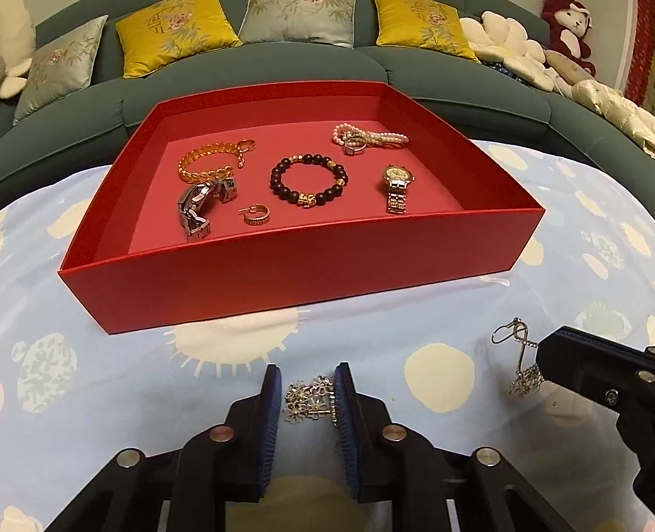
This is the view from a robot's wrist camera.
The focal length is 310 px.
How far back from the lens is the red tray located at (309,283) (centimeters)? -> It's 13.6 cm away.
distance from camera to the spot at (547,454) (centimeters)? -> The spot at (547,454) sits about 9.7 cm away.
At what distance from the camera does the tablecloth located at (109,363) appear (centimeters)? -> 11.8 cm.
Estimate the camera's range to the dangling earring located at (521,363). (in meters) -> Roughly 0.130 m from the viewpoint.
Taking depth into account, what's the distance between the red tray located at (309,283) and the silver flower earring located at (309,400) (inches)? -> It comes to 2.0 in.
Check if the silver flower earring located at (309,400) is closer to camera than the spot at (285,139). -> Yes.
